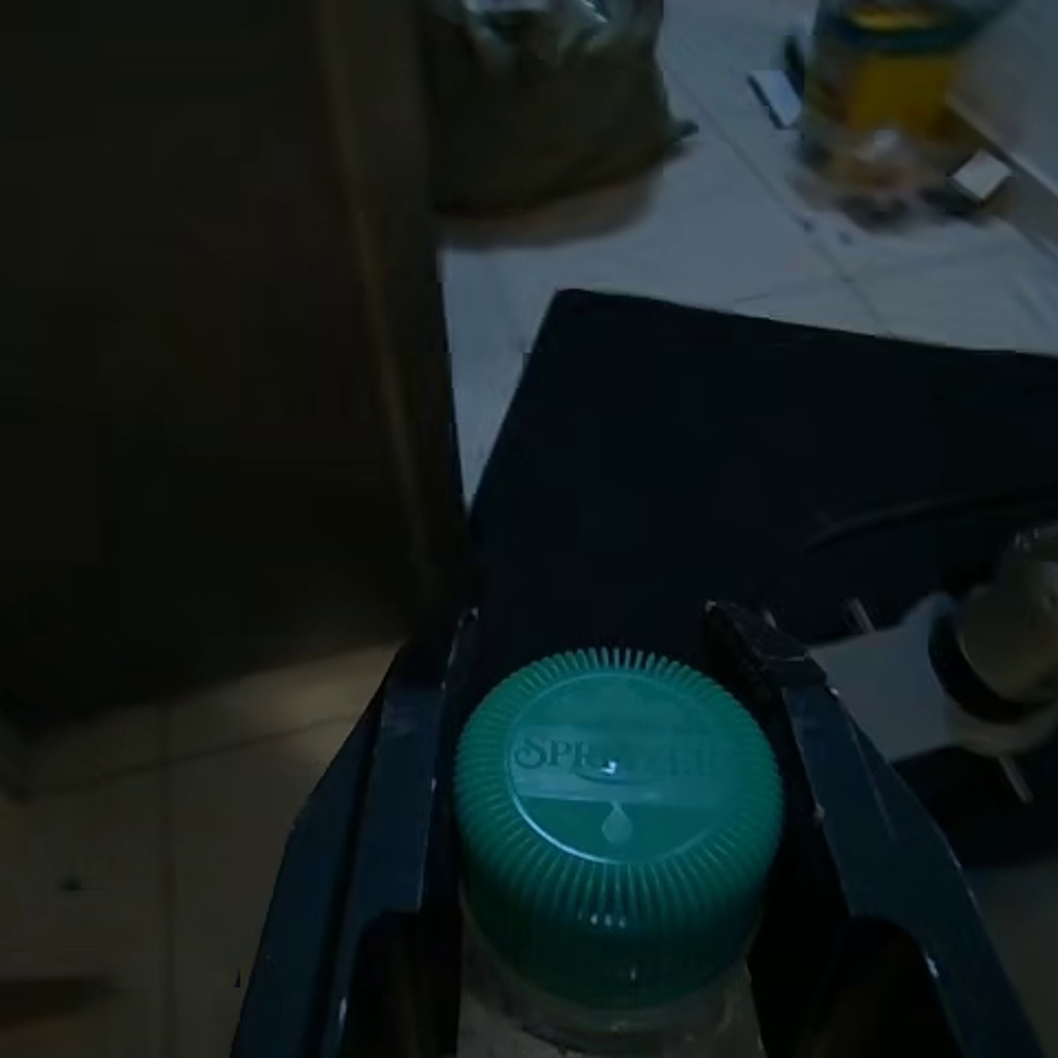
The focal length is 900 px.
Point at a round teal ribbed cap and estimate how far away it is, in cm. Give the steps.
Location: (618, 783)
Endpoints: (618, 651), (618, 1006)
Size in the image = 1006 - 651 = 355 px
Physical size ≈ 3.0 cm
Distance from the camera = focal length × physical size / size in the image = 900 × 3.0 / 355 = 7.6 cm
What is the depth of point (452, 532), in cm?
90.4
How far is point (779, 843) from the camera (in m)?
0.07
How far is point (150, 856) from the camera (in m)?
0.92
